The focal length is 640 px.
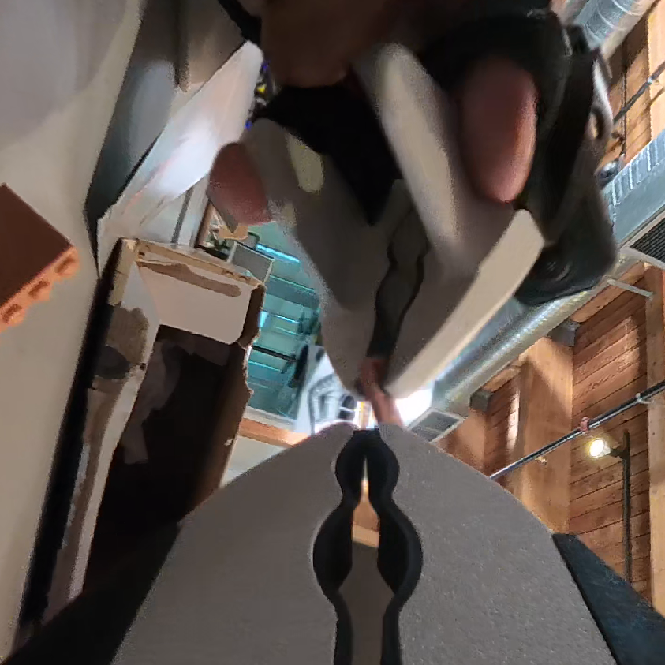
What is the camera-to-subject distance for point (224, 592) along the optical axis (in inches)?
3.12

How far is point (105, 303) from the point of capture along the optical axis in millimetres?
331

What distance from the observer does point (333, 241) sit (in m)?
0.177

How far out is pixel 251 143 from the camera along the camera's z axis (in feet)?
0.546

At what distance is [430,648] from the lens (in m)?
0.070

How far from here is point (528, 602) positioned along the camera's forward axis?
0.252 ft

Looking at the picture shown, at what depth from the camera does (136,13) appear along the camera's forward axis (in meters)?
0.260
